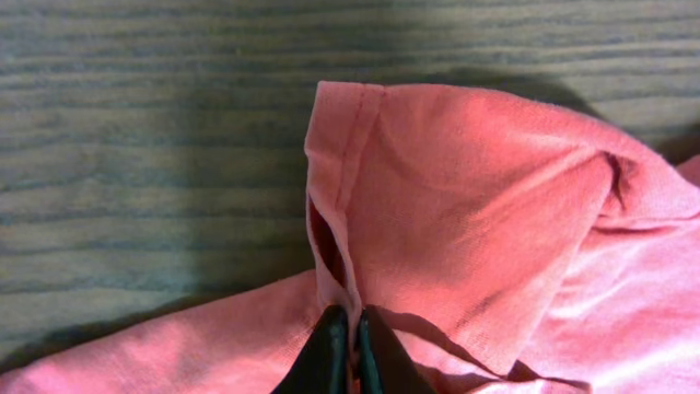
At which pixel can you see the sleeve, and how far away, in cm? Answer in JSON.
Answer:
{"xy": [459, 208], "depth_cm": 11.0}

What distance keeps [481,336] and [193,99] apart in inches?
4.58

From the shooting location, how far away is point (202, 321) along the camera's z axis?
10.8 cm

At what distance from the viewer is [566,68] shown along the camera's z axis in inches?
4.68

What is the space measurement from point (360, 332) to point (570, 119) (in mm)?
87

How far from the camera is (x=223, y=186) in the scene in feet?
0.361

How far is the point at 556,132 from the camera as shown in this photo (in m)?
0.107

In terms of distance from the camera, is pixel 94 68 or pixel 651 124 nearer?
pixel 94 68

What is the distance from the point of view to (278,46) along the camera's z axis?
10.8 cm

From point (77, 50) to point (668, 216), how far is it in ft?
0.628

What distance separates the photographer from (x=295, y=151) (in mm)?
111

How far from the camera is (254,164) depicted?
0.110 metres

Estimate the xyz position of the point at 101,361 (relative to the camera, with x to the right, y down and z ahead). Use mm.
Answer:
(-75, 49, 105)

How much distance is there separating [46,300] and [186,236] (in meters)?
0.046

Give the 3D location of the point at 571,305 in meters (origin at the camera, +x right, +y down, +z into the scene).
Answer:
(0.075, 0.037, 0.120)

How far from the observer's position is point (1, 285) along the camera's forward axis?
10.5 centimetres
